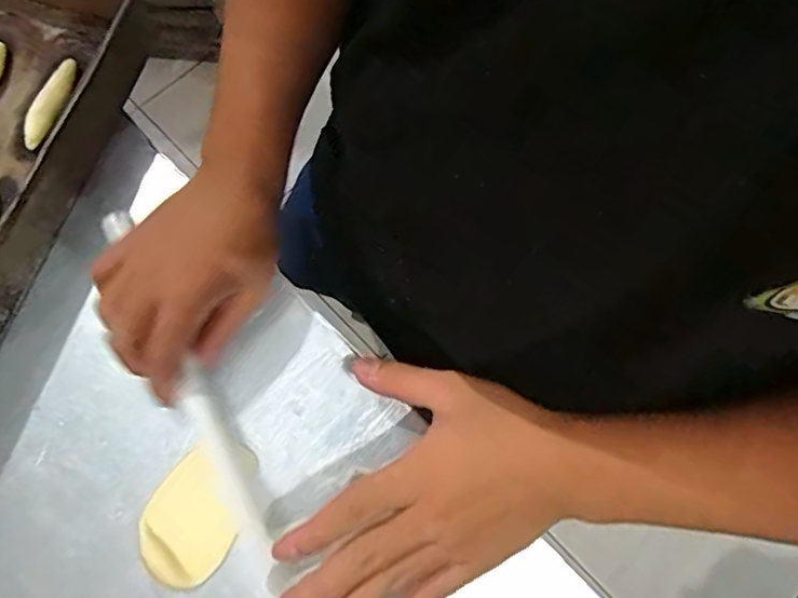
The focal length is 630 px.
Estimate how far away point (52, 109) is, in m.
0.451
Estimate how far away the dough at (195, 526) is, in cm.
36.7
